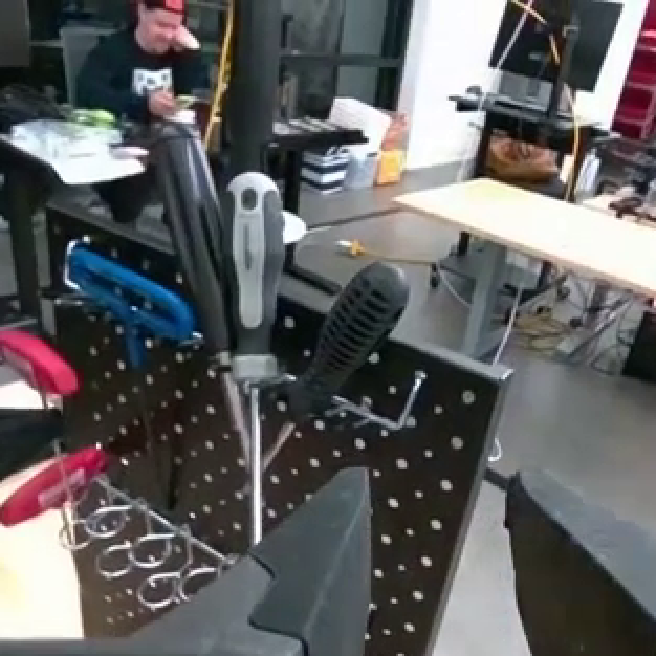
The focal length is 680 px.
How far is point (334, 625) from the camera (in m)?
0.069
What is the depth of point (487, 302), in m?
2.873
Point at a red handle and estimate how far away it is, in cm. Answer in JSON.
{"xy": [45, 493], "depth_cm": 43.0}
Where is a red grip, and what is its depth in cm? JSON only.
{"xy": [32, 357], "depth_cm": 35.8}
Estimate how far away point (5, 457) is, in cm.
36.2
